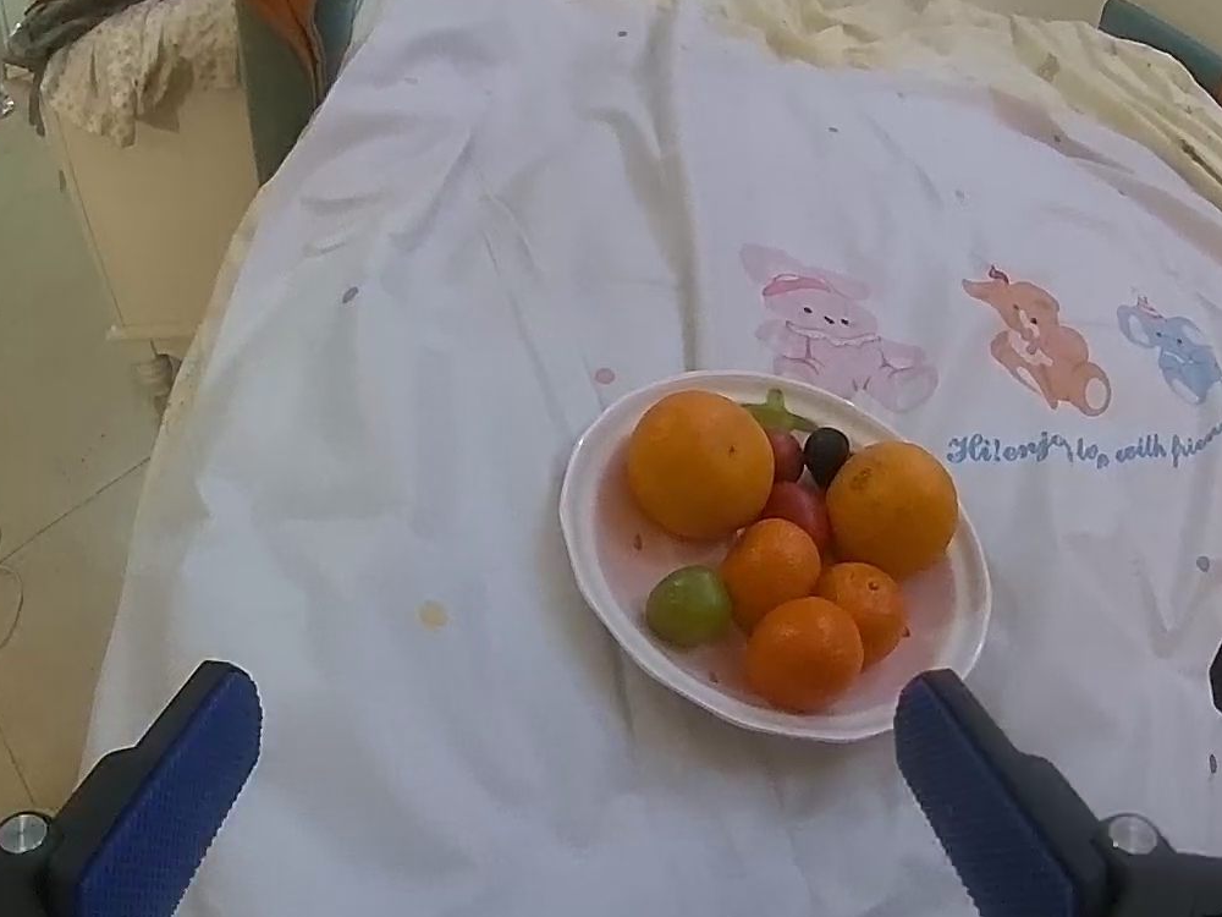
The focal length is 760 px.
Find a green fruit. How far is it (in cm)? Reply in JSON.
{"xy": [689, 608], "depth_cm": 27.8}
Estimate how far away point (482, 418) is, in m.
0.342
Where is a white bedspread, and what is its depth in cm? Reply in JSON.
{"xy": [506, 911], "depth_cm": 20.0}
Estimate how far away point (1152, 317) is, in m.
0.485
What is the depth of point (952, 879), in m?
0.218
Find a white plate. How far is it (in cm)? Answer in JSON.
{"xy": [615, 547], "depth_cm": 31.4}
